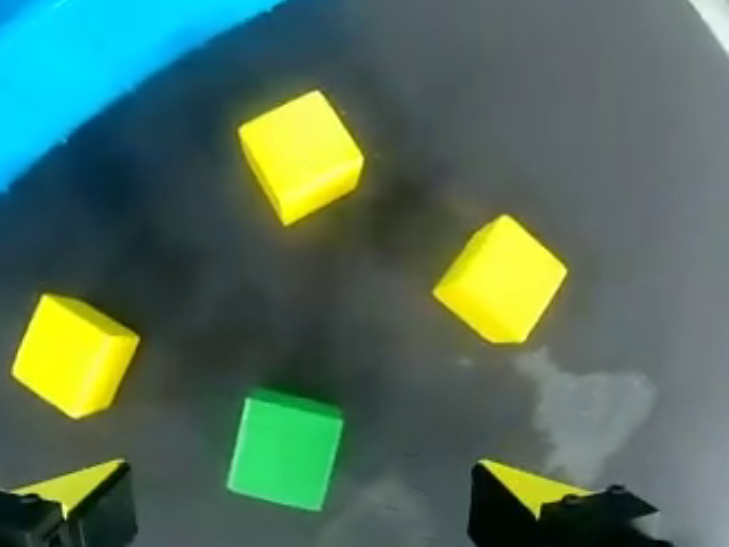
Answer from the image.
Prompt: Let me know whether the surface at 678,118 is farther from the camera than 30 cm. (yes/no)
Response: No.

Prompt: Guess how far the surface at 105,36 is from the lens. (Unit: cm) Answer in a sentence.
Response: Seen from the camera, the surface at 105,36 lies at a depth of 12.9 cm.

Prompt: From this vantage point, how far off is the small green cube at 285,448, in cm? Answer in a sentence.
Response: The small green cube at 285,448 is at a depth of 12.8 cm.

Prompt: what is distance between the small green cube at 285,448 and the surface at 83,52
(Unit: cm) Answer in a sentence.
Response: The real-world distance between the small green cube at 285,448 and the surface at 83,52 is approximately 14.7 cm.

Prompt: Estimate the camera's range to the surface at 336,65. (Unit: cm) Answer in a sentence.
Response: Judging by eye, the surface at 336,65 is 17.7 cm from the camera.

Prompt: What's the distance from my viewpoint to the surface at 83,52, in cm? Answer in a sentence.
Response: The surface at 83,52 sits 12.7 cm from the camera.

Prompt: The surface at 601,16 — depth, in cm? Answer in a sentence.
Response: Along the camera's viewing axis, the surface at 601,16 is 19.7 cm out.

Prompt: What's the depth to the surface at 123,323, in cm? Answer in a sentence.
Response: The scene depth at the surface at 123,323 is 15.4 cm.

